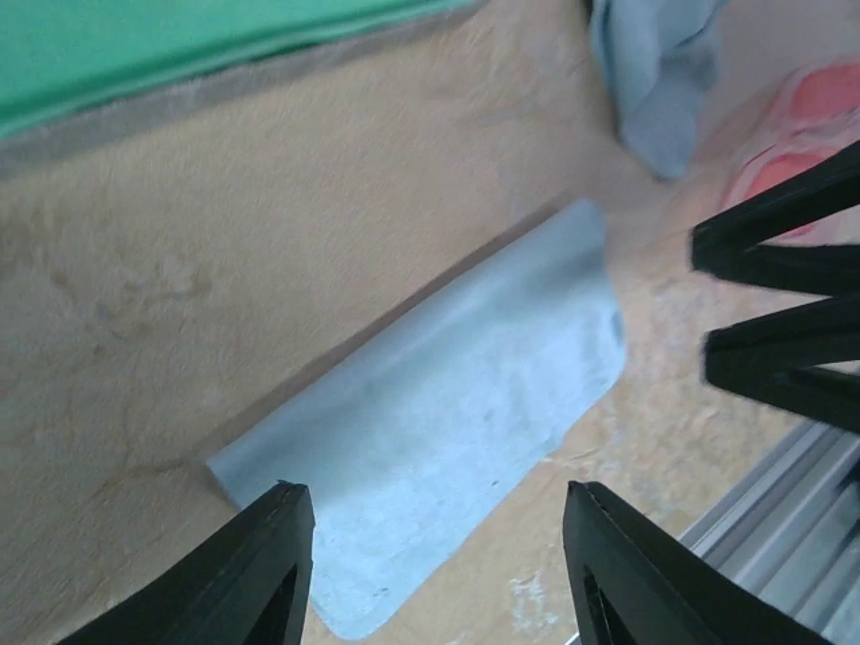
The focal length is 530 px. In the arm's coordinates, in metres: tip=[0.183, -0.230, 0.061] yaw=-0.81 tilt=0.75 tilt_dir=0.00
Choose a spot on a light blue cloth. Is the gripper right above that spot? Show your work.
Light blue cloth: at (417, 436)
Spot straight below the gripper: (336, 465)
Error right in the image ≈ 0.025 m
Error up in the image ≈ 0.006 m
Image right, in the arm's axes = (cos(yaw), sin(yaw)) = (cos(-0.81), sin(-0.81)) = (0.689, -0.724)
Image up, in the arm's axes = (-sin(yaw), cos(yaw)) = (0.724, 0.689)
Move = error right · image right + error up · image up = 0.025 · (0.689, -0.724) + 0.006 · (0.724, 0.689) = (0.022, -0.014) m
New position = tip + move = (0.183, -0.230) + (0.022, -0.014) = (0.205, -0.244) m
Length of the move = √(0.022² + (-0.014)²) = 0.026 m
Lined up (within 0.02 m)? 0.026 ≥ 0.02, so no
